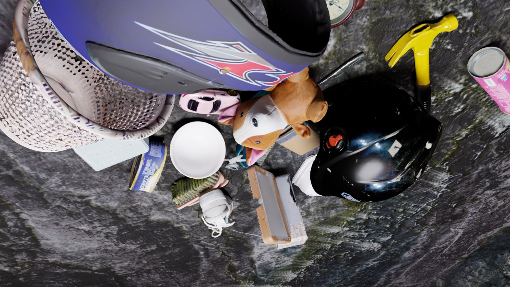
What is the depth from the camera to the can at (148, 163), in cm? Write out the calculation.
Edges: (154, 141), (142, 191)
True size parallel to the image plane ≈ 11.3 cm
Size in the image = √((154 − 142)² + (191 − 141)²) = 51 px
Focal length ≈ 370 px
Depth = focal length × true size ÷ size in the image = 370 × 11.3 ÷ 51 = 82.0 cm
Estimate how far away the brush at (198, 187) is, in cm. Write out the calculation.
Edges: (172, 200), (228, 180)
True size parallel to the image plane ≈ 15.0 cm
Size in the image = √((228 − 172)² + (200 − 180)²) = 59 px
Depth = focal length × true size ÷ size in the image = 370 × 15.0 ÷ 59 = 94.1 cm
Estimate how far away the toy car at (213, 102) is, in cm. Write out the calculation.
Edges: (179, 102), (240, 102)
True size parallel to the image plane ≈ 11.9 cm
Size in the image = 240 − 179 = 61 px
Depth = focal length × true size ÷ size in the image = 370 × 11.9 ÷ 61 = 72.2 cm
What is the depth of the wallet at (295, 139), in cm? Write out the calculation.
Edges: (283, 130), (316, 147)
True size parallel to the image plane ≈ 8.6 cm
Size in the image = √((316 − 283)² + (147 − 130)²) = 37 px
Depth = focal length × true size ÷ size in the image = 370 × 8.6 ÷ 37 = 86.0 cm
